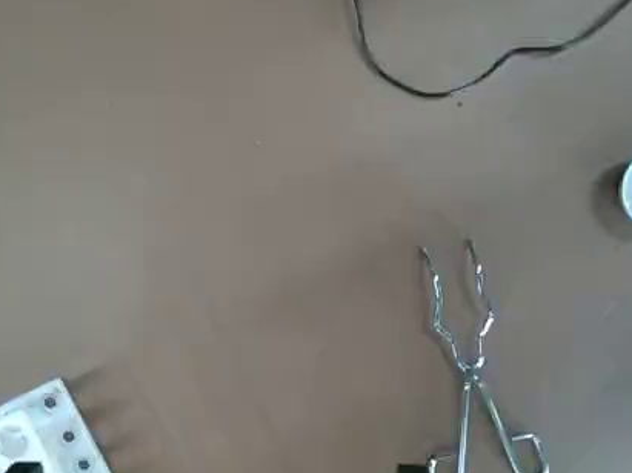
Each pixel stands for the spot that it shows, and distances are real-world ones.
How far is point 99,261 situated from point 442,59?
33.5 cm

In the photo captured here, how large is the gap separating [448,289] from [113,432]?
1.032ft

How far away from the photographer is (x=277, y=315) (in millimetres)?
507

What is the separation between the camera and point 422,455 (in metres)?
0.53

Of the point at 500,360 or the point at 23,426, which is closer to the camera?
the point at 23,426

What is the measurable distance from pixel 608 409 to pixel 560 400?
1.83 inches

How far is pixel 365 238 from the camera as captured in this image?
20.40 inches

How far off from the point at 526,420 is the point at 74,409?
1.303 ft

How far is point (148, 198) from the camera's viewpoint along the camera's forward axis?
0.49 meters

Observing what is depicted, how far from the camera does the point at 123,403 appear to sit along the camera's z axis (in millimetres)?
487

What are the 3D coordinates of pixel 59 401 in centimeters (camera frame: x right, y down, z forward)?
(-21.5, 13.9, 47.4)

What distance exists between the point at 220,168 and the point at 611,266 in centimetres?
35.4

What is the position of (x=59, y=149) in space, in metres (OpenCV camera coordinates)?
(-0.212, -0.072, 0.478)

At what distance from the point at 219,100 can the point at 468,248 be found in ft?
0.81

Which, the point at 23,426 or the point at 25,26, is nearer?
the point at 23,426

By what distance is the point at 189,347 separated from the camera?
49.6 centimetres

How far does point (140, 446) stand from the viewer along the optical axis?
490mm

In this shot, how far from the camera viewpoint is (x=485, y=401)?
1.756ft

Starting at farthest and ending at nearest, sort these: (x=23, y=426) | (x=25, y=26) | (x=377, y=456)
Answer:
1. (x=377, y=456)
2. (x=25, y=26)
3. (x=23, y=426)

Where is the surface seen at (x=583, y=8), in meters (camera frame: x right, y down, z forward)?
(0.226, -0.193, 0.545)

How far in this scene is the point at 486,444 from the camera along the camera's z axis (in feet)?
1.76

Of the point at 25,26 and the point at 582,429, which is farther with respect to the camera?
the point at 582,429

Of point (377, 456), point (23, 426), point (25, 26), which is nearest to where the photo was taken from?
point (23, 426)
